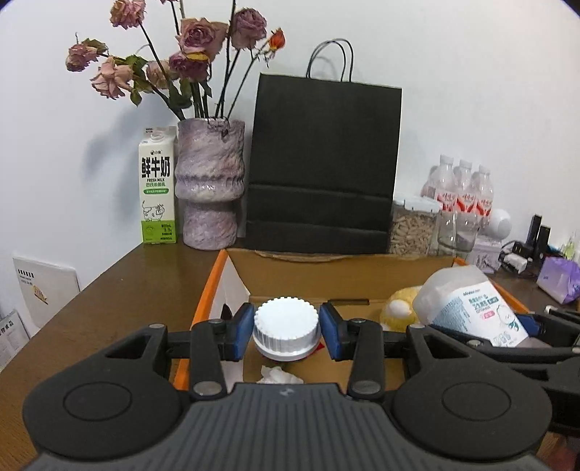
which of point 477,174 and the white ribbed cap seen at 286,332 does the camera see from farther away
A. point 477,174
B. the white ribbed cap seen at 286,332
A
which of point 205,126 and the open cardboard box seen at 232,286 does the camera see from farther away
A. the open cardboard box seen at 232,286
B. point 205,126
B
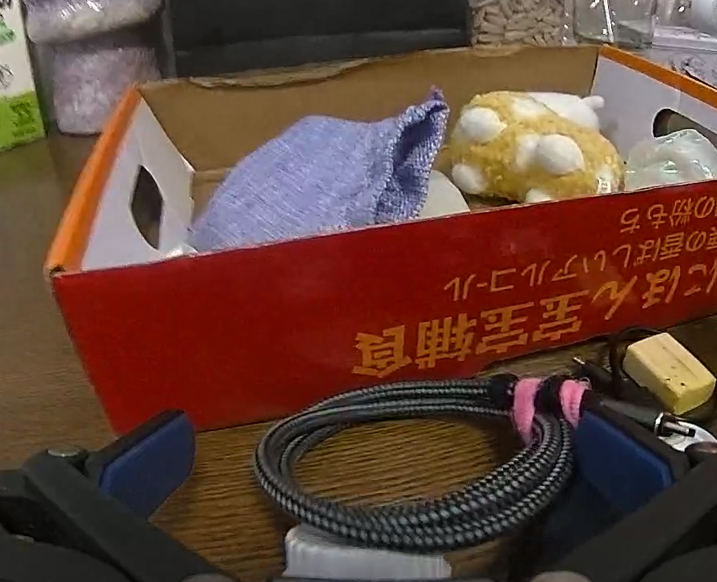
which of point 242,360 and the pale green bag seen at 675,161 does the camera see from farther away
A. the pale green bag seen at 675,161
B. point 242,360
A
which of the white plug block seen at 360,557 and the yellowish block seen at 671,375 does the camera see from farther away
A. the yellowish block
B. the white plug block
A
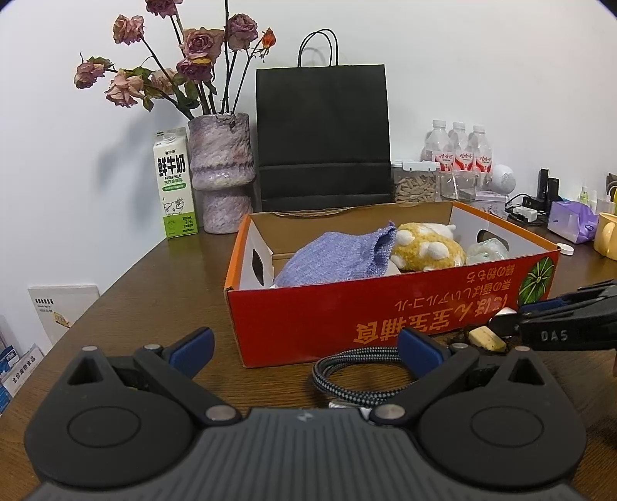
which of point 466,156 and the small yellowish block seen at 486,338 does the camera see from farther away
A. the small yellowish block seen at 486,338
B. point 466,156
B
which of the purple knitted pouch seen at 335,258 and point 228,190 does the camera see from farther away
A. point 228,190
B. the purple knitted pouch seen at 335,258
A
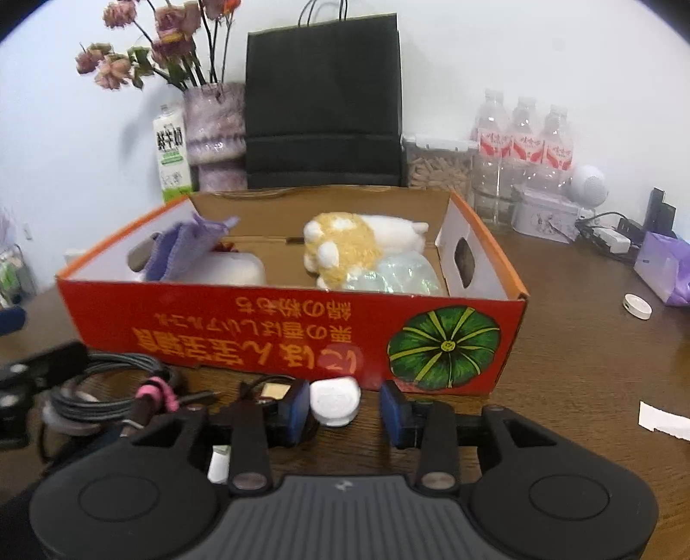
which of the wooden desk seen at 582,366 and point 594,306 does the camera see from farther away
A. point 594,306
B. the wooden desk seen at 582,366
A
which of point 167,217 and the small white charger seen at 336,398 does the camera see from farther away
A. point 167,217
B. the small white charger seen at 336,398
A
